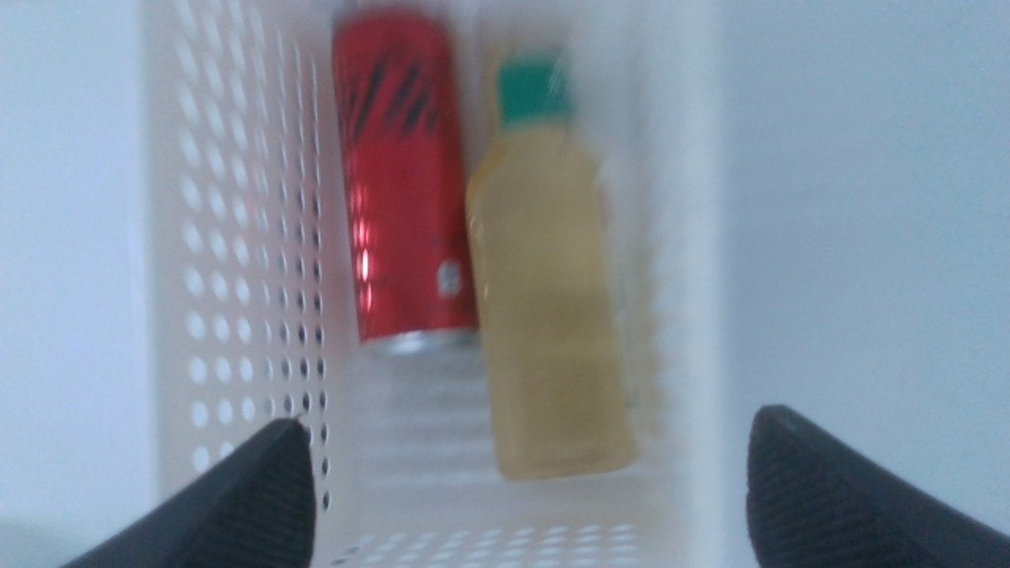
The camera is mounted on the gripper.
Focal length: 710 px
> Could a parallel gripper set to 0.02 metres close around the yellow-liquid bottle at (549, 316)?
Nope.
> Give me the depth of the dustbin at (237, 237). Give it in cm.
27.9 centimetres.
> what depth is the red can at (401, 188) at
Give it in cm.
28.7 centimetres.
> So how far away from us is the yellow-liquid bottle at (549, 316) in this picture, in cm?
27.3 centimetres.
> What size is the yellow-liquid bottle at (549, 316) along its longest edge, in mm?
166 millimetres.
